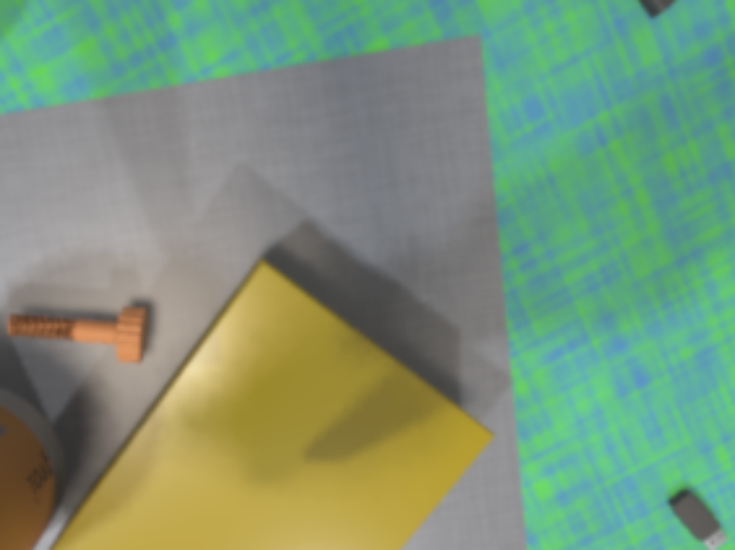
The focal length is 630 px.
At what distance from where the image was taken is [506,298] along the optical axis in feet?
0.79

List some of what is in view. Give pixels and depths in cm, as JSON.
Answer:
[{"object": "plug", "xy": [697, 520], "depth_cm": 25.8}, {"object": "bolt", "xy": [97, 332], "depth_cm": 19.9}, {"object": "box", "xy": [267, 473], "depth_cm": 19.4}]

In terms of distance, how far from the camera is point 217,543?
0.19 meters

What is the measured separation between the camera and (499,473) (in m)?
0.25

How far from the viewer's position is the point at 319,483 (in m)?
0.20

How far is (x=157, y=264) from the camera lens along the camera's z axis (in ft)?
0.70

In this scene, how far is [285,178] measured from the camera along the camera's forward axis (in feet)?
0.73

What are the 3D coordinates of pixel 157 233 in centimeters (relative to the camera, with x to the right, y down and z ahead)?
(-7.3, -1.5, 21.4)

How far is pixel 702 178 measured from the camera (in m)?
0.25

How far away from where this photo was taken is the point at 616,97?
245mm

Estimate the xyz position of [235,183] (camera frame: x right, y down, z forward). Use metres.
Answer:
(-0.046, -0.031, 0.219)
